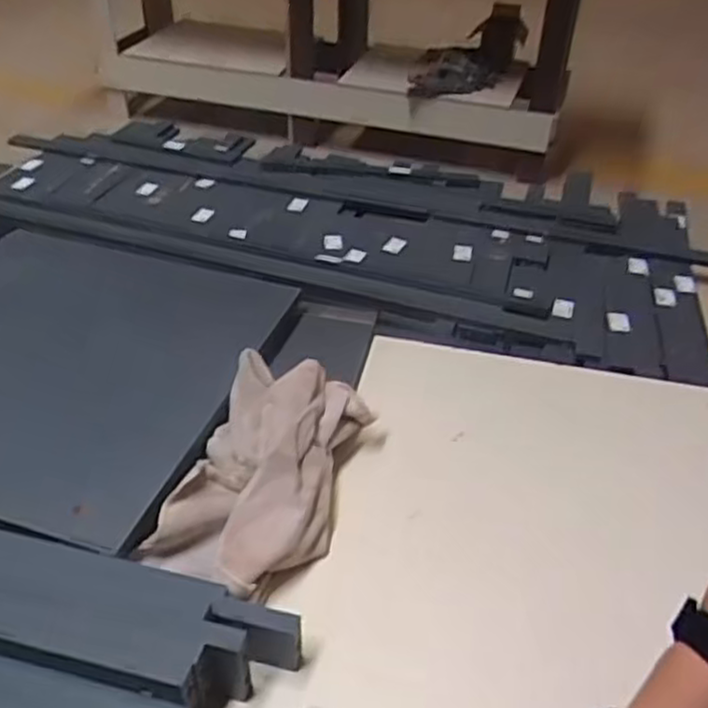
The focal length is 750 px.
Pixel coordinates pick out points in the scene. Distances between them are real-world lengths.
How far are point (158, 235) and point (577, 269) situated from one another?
107.8 cm

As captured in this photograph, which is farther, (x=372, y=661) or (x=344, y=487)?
(x=344, y=487)

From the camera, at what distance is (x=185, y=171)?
2.26 m

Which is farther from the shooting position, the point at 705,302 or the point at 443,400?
the point at 705,302

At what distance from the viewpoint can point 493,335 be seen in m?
1.62

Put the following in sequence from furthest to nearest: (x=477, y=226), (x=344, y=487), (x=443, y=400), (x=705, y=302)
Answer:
(x=477, y=226), (x=705, y=302), (x=443, y=400), (x=344, y=487)

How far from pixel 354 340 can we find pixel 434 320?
2.082 ft

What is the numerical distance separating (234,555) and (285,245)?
54.53 inches

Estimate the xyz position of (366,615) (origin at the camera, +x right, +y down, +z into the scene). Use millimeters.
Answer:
(11, 243, 701)

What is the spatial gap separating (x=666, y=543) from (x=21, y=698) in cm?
61.5

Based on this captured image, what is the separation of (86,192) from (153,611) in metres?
1.75

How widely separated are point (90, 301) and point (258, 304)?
0.22 meters

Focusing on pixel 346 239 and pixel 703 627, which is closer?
pixel 703 627

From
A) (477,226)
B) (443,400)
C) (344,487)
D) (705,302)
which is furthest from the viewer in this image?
(477,226)

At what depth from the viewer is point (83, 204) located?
2.02 metres

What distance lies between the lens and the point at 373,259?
6.153 feet

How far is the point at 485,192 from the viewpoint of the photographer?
2170 mm

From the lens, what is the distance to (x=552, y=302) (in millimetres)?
1687

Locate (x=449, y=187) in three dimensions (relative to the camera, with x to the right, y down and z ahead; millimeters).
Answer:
(282, -492, 2215)

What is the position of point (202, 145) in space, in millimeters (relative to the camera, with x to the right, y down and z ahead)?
(-488, -675, 2402)

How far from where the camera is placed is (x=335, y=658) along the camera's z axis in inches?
26.11

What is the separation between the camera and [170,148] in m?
2.38

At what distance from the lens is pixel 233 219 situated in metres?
2.07
